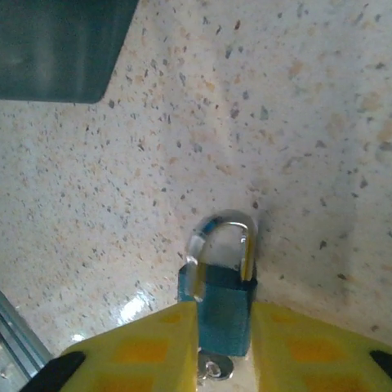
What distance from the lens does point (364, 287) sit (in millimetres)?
74

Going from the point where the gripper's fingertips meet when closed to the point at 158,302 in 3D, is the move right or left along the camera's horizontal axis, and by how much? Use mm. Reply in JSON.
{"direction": "left", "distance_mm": 24}

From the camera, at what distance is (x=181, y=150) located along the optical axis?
0.109 meters

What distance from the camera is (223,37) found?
0.090 meters

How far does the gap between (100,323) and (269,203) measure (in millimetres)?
132

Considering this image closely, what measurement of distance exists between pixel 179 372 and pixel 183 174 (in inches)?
2.55

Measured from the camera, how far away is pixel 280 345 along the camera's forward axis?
65 millimetres

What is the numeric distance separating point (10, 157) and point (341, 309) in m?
0.225

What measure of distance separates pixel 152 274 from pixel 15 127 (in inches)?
5.62

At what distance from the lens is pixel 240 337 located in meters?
0.097

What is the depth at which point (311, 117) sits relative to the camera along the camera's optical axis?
0.076 metres

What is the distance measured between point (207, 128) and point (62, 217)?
0.121 meters

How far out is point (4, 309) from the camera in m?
0.315

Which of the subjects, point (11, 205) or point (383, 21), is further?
point (11, 205)

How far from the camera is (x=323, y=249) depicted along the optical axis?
8.0cm

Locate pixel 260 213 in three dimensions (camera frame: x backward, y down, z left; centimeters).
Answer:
(-9.1, 0.5, -1.9)

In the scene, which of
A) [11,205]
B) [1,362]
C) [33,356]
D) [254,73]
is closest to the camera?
[254,73]

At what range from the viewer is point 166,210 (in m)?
0.120

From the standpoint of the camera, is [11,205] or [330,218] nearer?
[330,218]

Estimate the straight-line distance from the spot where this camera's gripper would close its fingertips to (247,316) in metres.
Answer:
0.008

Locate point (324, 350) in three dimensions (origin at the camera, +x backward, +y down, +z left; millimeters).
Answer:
(-66, 33, -28)

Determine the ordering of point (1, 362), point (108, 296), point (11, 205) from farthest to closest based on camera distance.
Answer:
point (1, 362) > point (11, 205) > point (108, 296)

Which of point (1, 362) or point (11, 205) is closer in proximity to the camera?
point (11, 205)

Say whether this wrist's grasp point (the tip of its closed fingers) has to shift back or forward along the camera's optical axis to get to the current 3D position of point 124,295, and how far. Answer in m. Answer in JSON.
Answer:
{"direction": "forward", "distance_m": 0.061}

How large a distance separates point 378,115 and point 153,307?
11.3cm

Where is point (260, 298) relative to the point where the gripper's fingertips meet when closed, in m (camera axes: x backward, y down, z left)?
(-0.004, -0.004, -0.011)

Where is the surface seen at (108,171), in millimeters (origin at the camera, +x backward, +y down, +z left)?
(-144, -11, 38)
